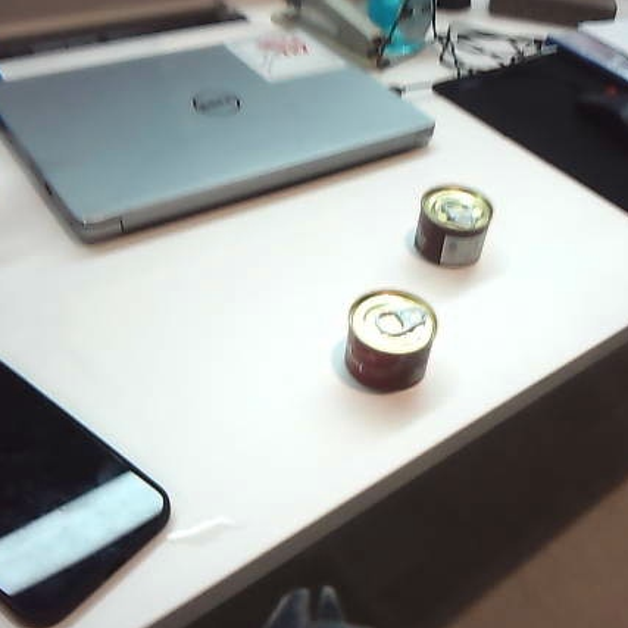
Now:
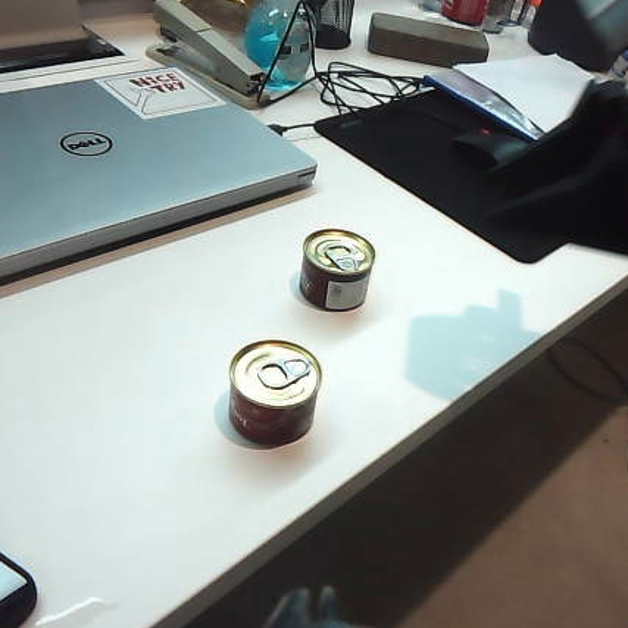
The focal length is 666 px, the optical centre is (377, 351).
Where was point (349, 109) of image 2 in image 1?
[468, 72]
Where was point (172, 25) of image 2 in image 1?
out of view
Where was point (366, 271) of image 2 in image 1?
[483, 228]
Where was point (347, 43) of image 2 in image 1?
[468, 4]
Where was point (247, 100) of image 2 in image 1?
[367, 63]
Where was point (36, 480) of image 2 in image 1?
[173, 409]
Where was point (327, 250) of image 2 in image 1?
[444, 207]
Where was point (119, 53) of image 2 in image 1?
[247, 19]
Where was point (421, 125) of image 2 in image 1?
[541, 84]
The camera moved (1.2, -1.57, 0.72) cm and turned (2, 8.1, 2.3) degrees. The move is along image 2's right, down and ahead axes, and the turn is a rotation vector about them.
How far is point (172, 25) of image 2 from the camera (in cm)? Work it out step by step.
In image 1: out of view, so can't triangulate
Depth by eye ≈ 72.9 cm
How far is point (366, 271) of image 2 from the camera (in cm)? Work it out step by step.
In image 1: (483, 228)
Lens distortion: small
Corrected for the turn = (483, 228) rotated by (-2, -8.1, -2.3) degrees = (383, 251)
Disparity in y = 251 − 271 = -20 px
Pixels from centre = 251 − 351 = -100 px
Depth = (focal length × move down − pixels from centre × move ahead) / disparity = (666 × (-1.57) − (-100) × 0.72) / (-20) = (-1045.62 − (-72)) / (-20) = -973.62 / (-20) = 48.7 cm
